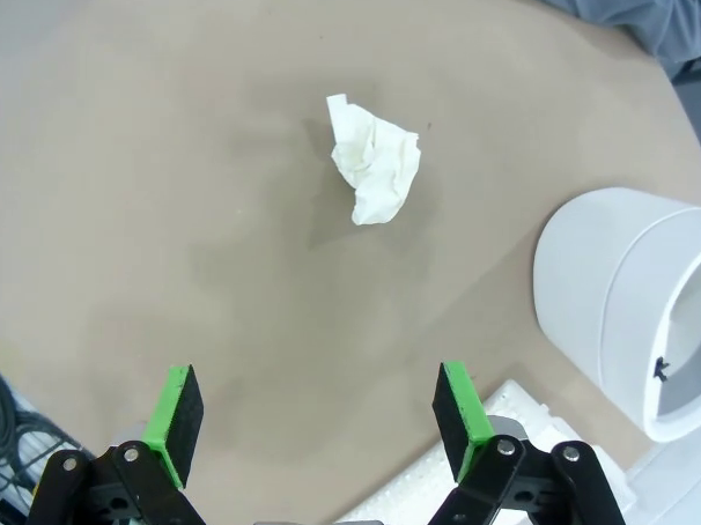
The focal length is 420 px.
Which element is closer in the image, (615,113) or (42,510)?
(42,510)

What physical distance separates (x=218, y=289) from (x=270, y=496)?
0.20 meters

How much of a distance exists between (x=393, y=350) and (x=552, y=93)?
219mm

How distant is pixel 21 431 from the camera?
44.3 centimetres

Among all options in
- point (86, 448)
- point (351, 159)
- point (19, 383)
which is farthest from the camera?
point (86, 448)

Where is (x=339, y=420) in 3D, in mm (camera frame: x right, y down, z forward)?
(-9, 123, 314)

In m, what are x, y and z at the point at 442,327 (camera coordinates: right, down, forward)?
(0.067, 0.047, 0.299)

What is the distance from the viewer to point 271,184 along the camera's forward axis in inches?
10.18

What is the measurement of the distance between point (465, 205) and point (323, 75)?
0.12 metres

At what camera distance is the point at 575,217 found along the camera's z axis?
25.7 cm

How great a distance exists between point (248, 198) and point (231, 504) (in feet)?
0.91

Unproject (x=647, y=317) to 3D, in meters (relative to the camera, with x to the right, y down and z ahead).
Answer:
(0.148, 0.026, 0.172)

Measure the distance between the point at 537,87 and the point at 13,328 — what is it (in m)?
0.44

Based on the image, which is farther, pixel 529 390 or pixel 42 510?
pixel 529 390

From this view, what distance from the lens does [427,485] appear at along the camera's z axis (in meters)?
0.33

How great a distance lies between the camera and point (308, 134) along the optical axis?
9.92 inches

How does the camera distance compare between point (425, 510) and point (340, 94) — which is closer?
point (340, 94)

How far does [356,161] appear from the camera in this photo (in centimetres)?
24.4

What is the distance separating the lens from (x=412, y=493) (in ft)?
1.09

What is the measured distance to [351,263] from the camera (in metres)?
0.28

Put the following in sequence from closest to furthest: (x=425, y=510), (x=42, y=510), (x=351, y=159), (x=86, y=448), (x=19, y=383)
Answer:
(x=42, y=510), (x=351, y=159), (x=19, y=383), (x=86, y=448), (x=425, y=510)

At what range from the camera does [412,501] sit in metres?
0.34

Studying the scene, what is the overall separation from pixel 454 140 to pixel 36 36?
1.011 ft
